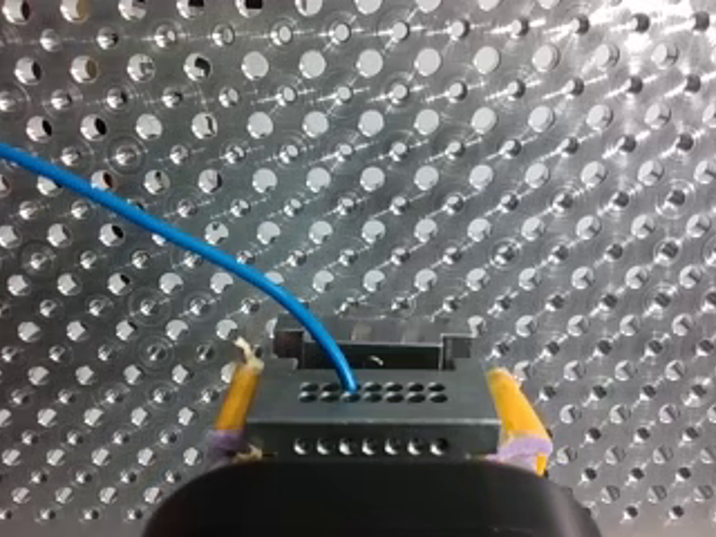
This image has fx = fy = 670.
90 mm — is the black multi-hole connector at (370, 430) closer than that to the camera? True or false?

false

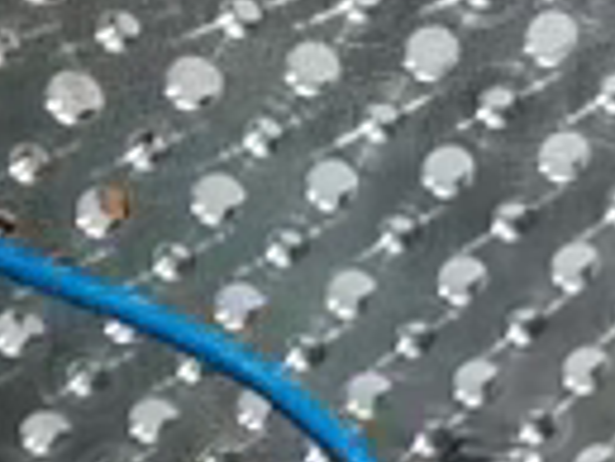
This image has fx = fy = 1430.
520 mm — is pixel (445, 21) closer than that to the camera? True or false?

true

